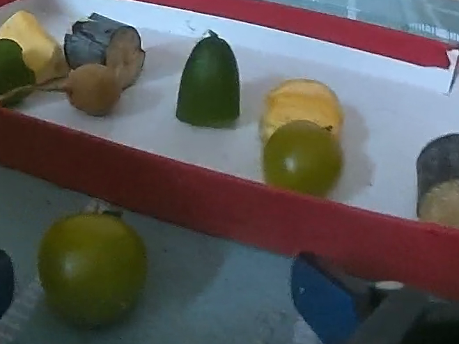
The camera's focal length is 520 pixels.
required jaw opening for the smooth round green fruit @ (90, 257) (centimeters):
3.3
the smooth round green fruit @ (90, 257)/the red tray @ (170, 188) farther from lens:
red tray
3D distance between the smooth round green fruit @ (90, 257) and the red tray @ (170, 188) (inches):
2.1
